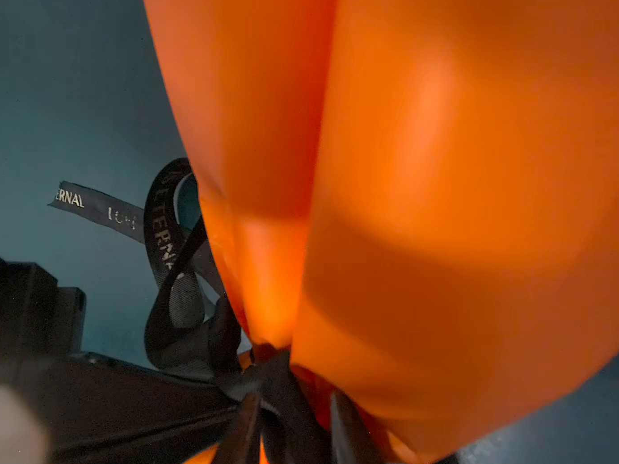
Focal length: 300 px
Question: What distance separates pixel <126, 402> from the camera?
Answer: 81 millimetres or so.

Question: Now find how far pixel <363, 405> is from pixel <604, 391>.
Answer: That's roughly 102 millimetres.

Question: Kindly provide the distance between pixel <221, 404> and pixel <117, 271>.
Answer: Estimated: 200 millimetres.

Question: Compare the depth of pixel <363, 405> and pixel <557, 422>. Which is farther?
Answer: I'd go with pixel <557, 422>.

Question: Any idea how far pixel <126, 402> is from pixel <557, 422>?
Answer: I'd say 160 millimetres.

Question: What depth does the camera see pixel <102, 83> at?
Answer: I'd say 238 millimetres.

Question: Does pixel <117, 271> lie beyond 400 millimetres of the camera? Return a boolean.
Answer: false

